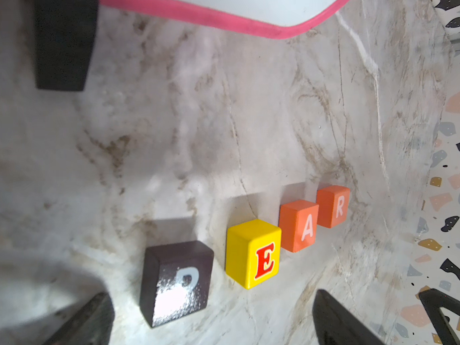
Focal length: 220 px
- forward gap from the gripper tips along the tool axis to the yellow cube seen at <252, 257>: 2.8 centimeters
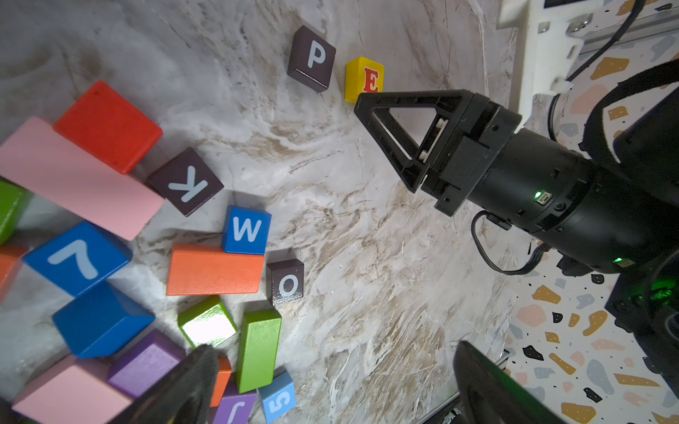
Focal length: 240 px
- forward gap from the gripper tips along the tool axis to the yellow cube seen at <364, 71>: 16.6 centimeters
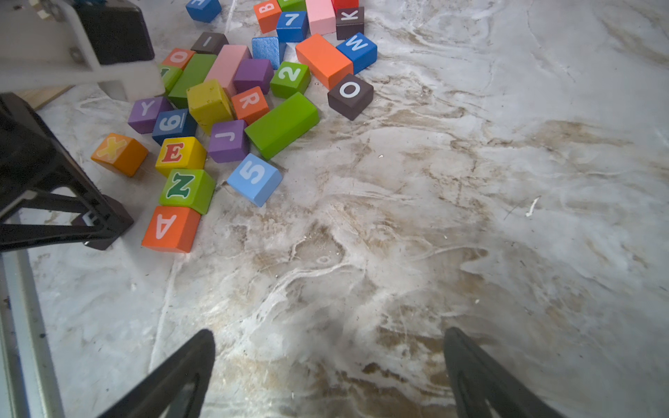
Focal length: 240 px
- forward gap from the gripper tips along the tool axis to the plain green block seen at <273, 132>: 13.8 centimeters
